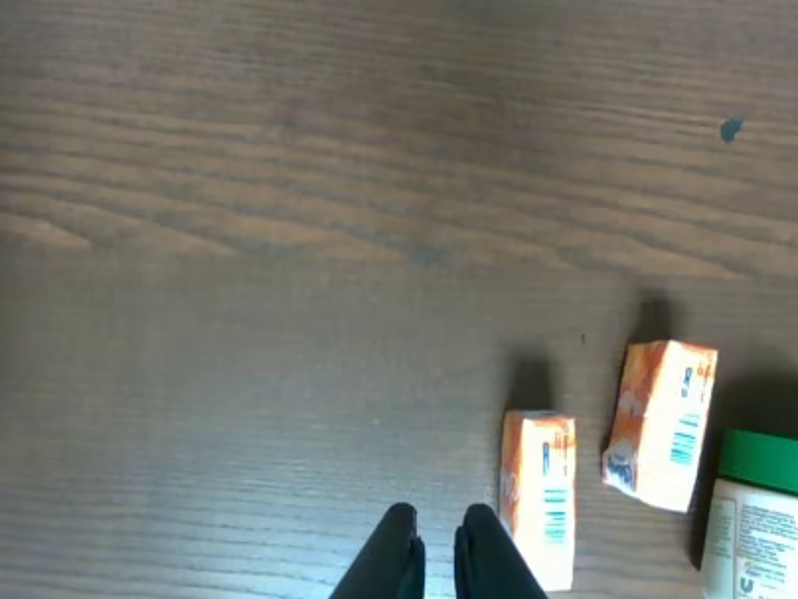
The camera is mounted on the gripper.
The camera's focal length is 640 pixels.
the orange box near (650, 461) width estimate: 43 mm.
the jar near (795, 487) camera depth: 280 mm.
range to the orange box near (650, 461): 286 mm.
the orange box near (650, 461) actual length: 73 mm.
